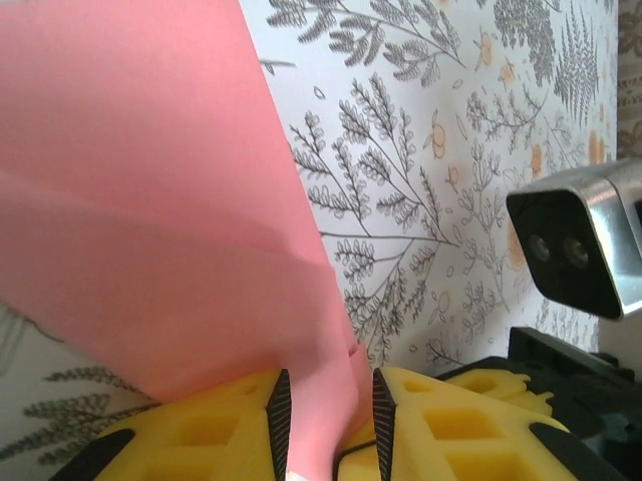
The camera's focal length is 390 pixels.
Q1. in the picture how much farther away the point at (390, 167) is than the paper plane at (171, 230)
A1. The gap is 58 mm.

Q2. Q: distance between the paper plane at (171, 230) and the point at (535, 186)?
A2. Best guess: 109 mm.

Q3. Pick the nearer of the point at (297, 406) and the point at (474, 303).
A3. Pretty sure it's the point at (297, 406).

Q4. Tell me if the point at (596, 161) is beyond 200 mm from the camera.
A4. Yes

